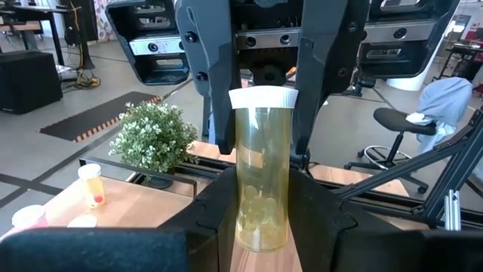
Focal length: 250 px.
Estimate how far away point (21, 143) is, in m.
2.132
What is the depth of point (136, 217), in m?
0.343
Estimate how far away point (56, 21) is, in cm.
379.7
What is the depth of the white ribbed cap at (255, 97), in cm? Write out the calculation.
Real size ≈ 2.7 cm
Endpoints: (230, 97), (296, 97)
Size in the image = 296 - 230 = 66 px
Distance = focal length * real size / size in the image = 250 * 2.7 / 66 = 10.2 cm
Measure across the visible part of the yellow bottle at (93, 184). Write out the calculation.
Real size ≈ 6.4 cm
Endpoints: (87, 164), (100, 205)
Size in the image = sqrt((100 - 87)^2 + (205 - 164)^2) = 43 px
